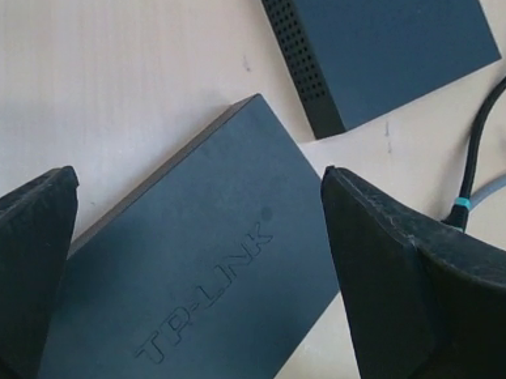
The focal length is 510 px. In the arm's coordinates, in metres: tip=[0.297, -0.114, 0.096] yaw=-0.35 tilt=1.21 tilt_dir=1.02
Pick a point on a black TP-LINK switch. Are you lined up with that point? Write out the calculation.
Black TP-LINK switch: pixel (379, 22)
Spot straight below the gripper: (131, 200)
Gap right in the picture ≈ 0.140 m
Gap up in the picture ≈ 0.106 m
Picture right, in the arm's axes = (cos(yaw), sin(yaw)) = (cos(-0.35), sin(-0.35)) = (0.939, -0.343)
Picture up, in the arm's axes = (-sin(yaw), cos(yaw)) = (0.343, 0.939)
Move = gap right × picture right + gap up × picture up = 0.140 × (0.939, -0.343) + 0.106 × (0.343, 0.939) = (0.168, 0.052) m
New position = tip + move = (0.297, -0.114) + (0.168, 0.052) = (0.465, -0.062) m
Distance to move = √(0.168² + 0.052²) = 0.176 m
Lined up (within 0.02 m)? 0.176 ≥ 0.02, so no
